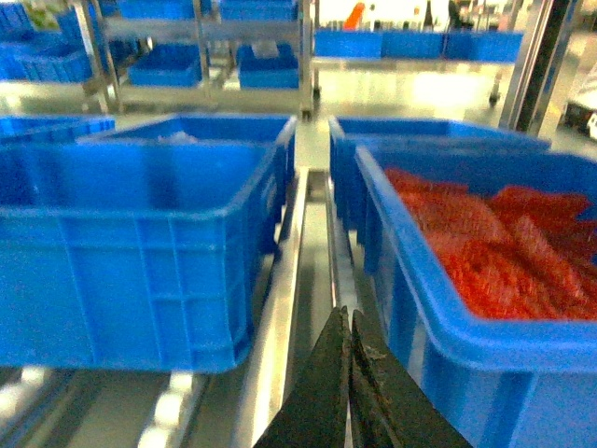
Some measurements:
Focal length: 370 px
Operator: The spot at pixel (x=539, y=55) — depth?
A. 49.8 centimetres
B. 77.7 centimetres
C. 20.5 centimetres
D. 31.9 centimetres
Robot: B
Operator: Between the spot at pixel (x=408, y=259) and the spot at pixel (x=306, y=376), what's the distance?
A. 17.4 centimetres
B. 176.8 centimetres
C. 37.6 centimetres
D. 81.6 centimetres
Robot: A
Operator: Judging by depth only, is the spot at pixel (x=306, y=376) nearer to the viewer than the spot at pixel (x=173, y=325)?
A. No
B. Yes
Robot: B
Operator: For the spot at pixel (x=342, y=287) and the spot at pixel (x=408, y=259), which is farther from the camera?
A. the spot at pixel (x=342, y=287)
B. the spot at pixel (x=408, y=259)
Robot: A
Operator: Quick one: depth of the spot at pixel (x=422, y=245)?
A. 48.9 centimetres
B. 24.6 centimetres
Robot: B
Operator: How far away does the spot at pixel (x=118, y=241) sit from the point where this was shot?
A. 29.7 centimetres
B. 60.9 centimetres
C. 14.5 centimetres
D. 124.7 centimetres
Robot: A
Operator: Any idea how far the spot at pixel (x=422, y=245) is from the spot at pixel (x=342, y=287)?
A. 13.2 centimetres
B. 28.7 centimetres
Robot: B
